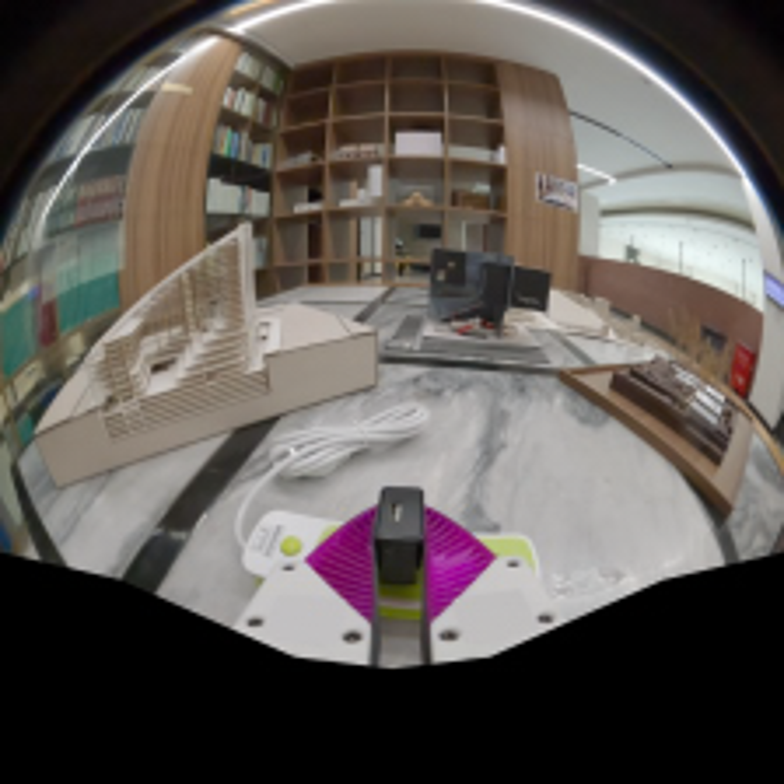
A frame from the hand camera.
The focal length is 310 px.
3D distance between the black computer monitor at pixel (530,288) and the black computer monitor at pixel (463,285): 21 cm
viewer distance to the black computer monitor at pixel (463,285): 78 cm
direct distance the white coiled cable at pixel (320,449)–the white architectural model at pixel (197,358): 18 cm
